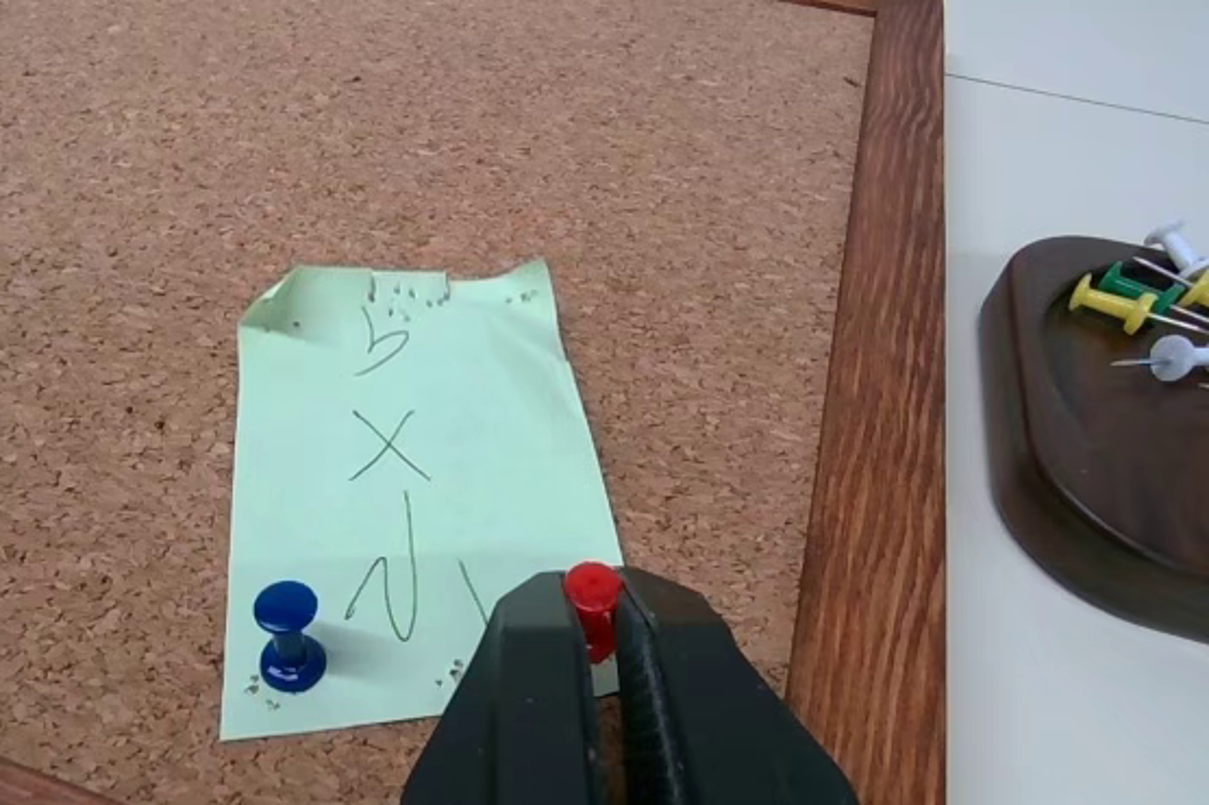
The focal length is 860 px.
Which horizontal direction does the pale mint-green paper note take toward the red pushpin in this image, right or left?
Right
Which is it in the photo: is the red pushpin up or down from the pale mint-green paper note?
Down
Would the robot find the pale mint-green paper note too wide for its fingers, which open to 2.7 cm? Answer yes or no.
Yes
